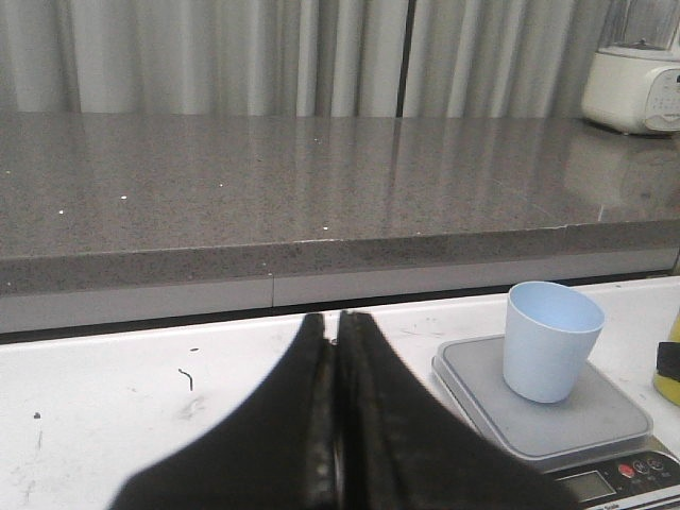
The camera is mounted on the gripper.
- length of the cup at [563, 313]: 4.0 in
- Distance (the cup at [563, 313], the scale at [591, 440]): 4.0 in
- the tall yellow plastic squeeze bottle at [662, 385] range from camera: 20.5 in
